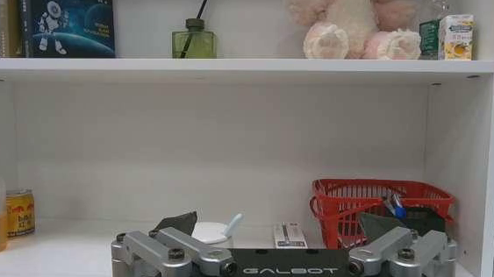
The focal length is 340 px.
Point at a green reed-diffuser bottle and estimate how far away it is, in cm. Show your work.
Pixel: (196, 43)
Endpoints: (172, 38), (216, 38)
Size in the image = 216 − 172 = 44 px
Actual size ≈ 9.4 cm
Depth = focal length × actual size / size in the image = 340 × 9.4 / 44 = 72.6 cm
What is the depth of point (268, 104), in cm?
75.6
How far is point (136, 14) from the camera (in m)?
0.76
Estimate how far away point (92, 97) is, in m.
0.78
